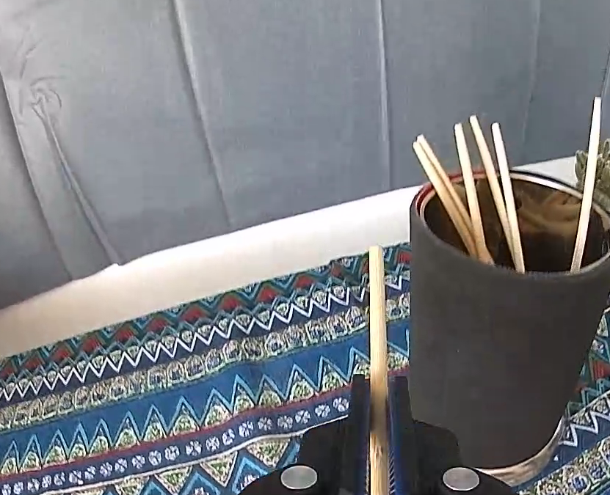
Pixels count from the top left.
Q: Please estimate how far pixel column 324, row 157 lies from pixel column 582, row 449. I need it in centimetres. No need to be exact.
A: The distance of pixel column 324, row 157 from pixel column 582, row 449 is about 39 centimetres.
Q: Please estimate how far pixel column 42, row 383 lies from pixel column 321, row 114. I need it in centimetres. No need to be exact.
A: The distance of pixel column 42, row 383 from pixel column 321, row 114 is about 39 centimetres.
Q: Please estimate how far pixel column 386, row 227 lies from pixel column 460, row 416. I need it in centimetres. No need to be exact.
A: The distance of pixel column 386, row 227 from pixel column 460, row 416 is about 37 centimetres.
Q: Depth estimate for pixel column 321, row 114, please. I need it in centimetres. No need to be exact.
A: The depth of pixel column 321, row 114 is 47 centimetres.
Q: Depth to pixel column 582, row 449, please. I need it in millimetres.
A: Seen from the camera, pixel column 582, row 449 lies at a depth of 238 millimetres.
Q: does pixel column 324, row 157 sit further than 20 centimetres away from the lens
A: Yes.
